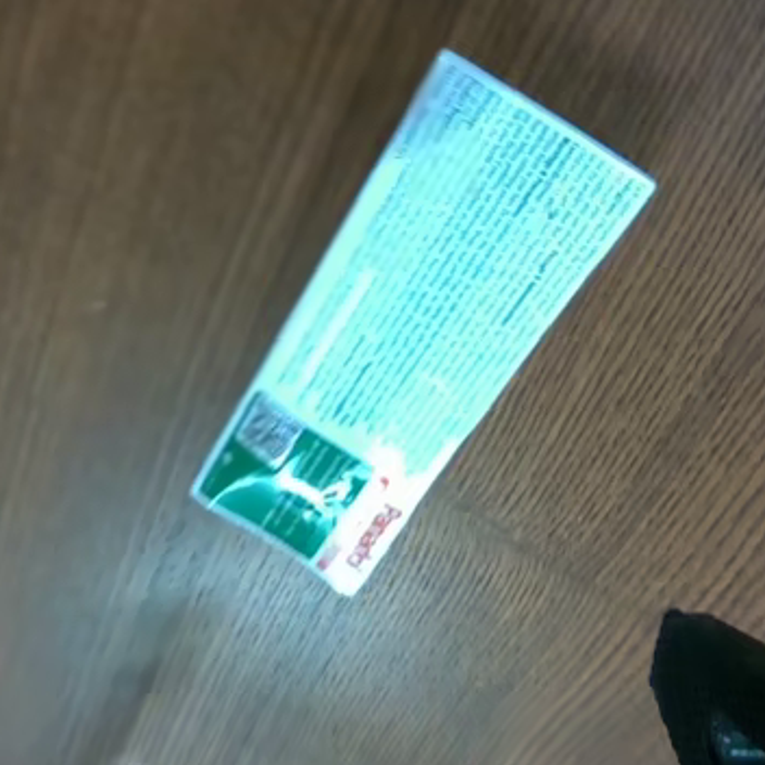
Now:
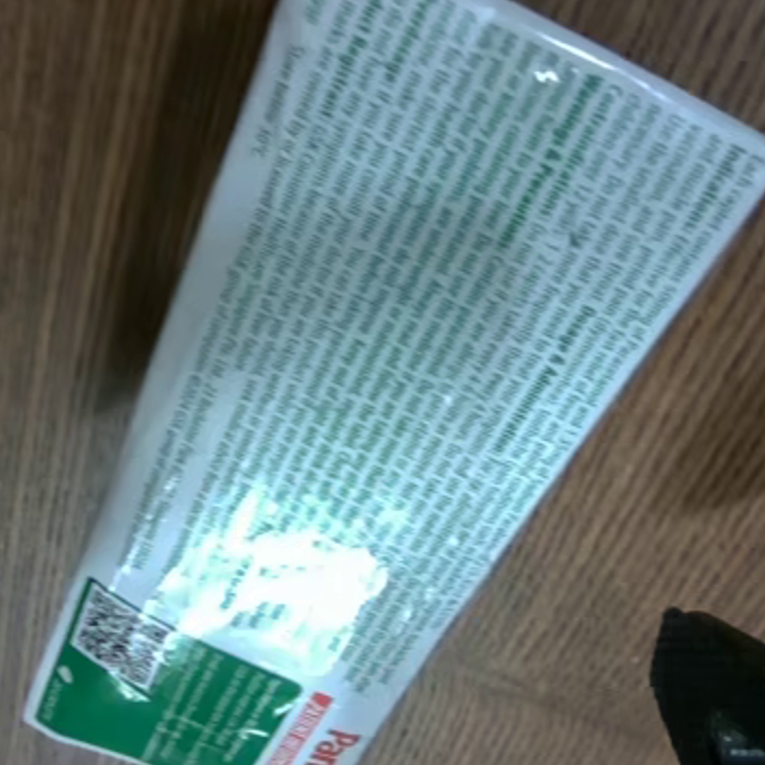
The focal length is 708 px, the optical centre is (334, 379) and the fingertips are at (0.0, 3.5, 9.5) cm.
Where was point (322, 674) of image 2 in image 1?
[387, 462]
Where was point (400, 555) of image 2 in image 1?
[442, 384]
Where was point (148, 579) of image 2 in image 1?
[295, 391]
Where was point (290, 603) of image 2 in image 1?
[375, 410]
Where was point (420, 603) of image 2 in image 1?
[449, 417]
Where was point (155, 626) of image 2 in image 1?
[294, 422]
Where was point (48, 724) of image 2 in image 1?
[207, 494]
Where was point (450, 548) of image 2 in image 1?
[470, 382]
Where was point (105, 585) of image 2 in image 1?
[267, 395]
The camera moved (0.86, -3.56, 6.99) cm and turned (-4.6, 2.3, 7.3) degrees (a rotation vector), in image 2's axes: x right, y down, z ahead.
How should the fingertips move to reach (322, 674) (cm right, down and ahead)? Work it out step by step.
Match in image 1: (387, 462)
Lens distortion: small
Without the rotation = (387, 462) rotated by (4.6, -2.3, -7.3) degrees = (365, 399)
Shift in y = 399 - 674 = -275 px
Pixels from centre = 399 - 379 = 20 px
Depth = (focal length * move down - pixels from centre * move ahead) / shift = (708 * (-3.56) - 20 * 6.99) / (-275) = (-2520.48 - 139.8) / (-275) = -2660.28 / (-275) = 9.7 cm
Right of the camera = (x - centre x) * depth / focal length = (322 - 334) * 9.7 / 708 = -0.2 cm
Down from the camera = (y - centre y) * depth / focal length = (674 - 379) * 9.7 / 708 = 4.0 cm
Offset = (right, down, depth) - fingertips = (-0.2, 4.0, 9.7) - (0.0, 3.5, 9.5) = (-0.2, 0.5, 0.2) cm
Would closing now pinch that exact spot? yes
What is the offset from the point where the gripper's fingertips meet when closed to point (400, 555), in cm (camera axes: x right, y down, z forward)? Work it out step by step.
Match in image 1: (442, 384)
Lens distortion: small
Without the rotation = (442, 384) rotated by (4.6, -2.3, -7.3) degrees = (410, 315)
Shift in y = 315 - 555 = -240 px
Pixels from centre = 315 - 379 = -64 px
Depth = (focal length * move down - pixels from centre * move ahead) / shift = (708 * (-3.56) - (-64) * 6.99) / (-240) = (-2520.48 - (-447.36)) / (-240) = -2073.12 / (-240) = 8.6 cm
Right of the camera = (x - centre x) * depth / focal length = (400 - 334) * 8.6 / 708 = 0.8 cm
Down from the camera = (y - centre y) * depth / focal length = (555 - 379) * 8.6 / 708 = 2.1 cm
Offset = (right, down, depth) - fingertips = (0.8, 2.1, 8.6) - (0.0, 3.5, 9.5) = (0.8, -1.4, -0.9) cm
Would closing now pinch that exact spot? maybe
